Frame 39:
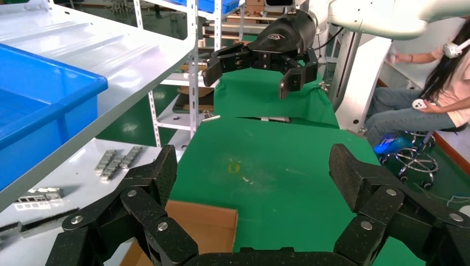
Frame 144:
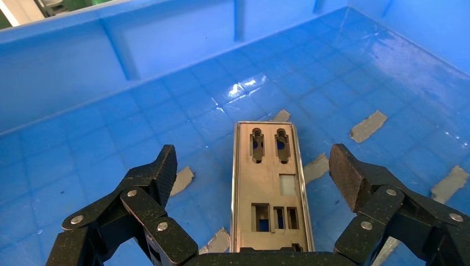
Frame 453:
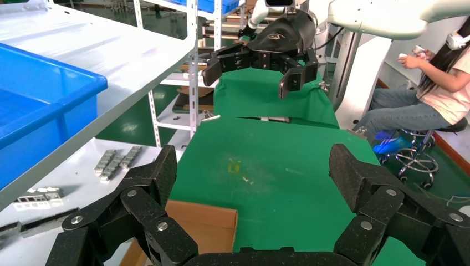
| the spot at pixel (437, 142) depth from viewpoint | 2.48 meters |
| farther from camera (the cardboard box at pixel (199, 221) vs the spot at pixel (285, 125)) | the spot at pixel (285, 125) |
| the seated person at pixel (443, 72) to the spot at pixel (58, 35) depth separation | 0.86 meters |
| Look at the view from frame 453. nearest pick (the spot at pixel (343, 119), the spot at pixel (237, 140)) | the spot at pixel (237, 140) |
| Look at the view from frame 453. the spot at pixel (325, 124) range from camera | 1.37 meters |
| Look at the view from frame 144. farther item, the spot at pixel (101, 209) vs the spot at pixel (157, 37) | the spot at pixel (157, 37) |
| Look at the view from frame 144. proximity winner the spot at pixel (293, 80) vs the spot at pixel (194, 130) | the spot at pixel (194, 130) |
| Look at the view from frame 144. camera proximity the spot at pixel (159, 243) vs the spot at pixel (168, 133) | the spot at pixel (159, 243) |
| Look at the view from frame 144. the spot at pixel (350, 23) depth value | 0.35 meters |
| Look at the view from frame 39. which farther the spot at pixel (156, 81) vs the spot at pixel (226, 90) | the spot at pixel (226, 90) |
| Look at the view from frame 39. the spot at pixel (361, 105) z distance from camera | 1.96 meters |
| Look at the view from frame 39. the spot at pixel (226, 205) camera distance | 0.59 meters |
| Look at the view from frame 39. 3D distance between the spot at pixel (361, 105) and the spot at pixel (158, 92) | 2.21 meters |
